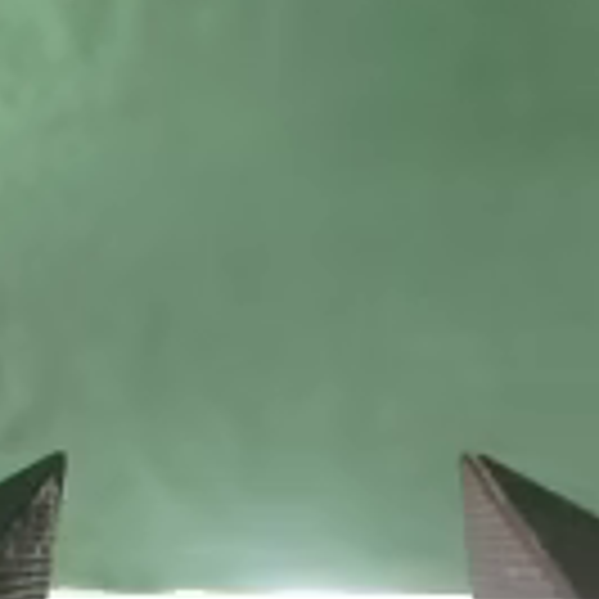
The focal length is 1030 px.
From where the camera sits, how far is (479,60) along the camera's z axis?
0.244m

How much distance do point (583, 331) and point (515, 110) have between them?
55mm

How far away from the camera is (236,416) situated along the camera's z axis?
33.2 centimetres

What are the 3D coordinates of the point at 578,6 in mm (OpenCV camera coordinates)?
(61, -64, 227)

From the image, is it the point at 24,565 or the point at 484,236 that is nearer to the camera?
the point at 24,565

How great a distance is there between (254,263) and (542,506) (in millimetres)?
154

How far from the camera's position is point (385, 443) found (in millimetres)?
296

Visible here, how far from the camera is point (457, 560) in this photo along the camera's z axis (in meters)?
0.293

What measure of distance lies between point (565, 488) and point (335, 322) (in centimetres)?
7.6

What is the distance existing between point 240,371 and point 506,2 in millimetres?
142

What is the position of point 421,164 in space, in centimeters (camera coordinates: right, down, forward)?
(3.1, -3.4, 26.2)

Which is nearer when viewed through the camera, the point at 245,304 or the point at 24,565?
the point at 24,565

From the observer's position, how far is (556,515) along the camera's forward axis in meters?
0.166

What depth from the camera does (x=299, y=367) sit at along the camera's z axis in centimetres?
30.9

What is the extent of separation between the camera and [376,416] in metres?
0.296

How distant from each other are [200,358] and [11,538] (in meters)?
0.176

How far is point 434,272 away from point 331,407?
59mm

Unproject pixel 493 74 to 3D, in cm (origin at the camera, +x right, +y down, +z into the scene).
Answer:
(4.5, -5.3, 24.3)

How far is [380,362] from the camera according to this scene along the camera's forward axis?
0.290 m

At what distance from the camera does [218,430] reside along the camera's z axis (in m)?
0.338
